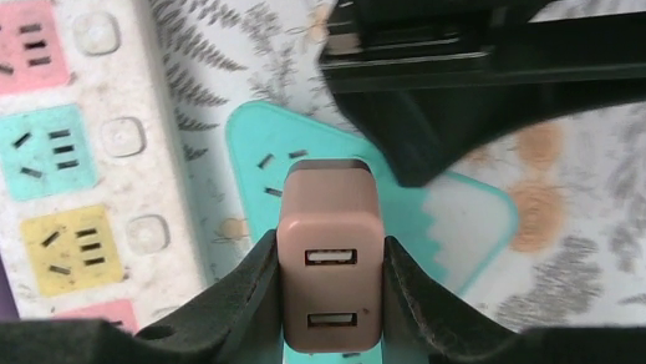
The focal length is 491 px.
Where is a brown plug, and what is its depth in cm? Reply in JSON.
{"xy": [329, 277], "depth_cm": 12.0}
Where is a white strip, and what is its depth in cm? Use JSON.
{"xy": [52, 108], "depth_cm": 19.5}
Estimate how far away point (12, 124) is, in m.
0.193
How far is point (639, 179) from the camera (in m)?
0.285
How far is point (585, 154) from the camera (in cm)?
27.6
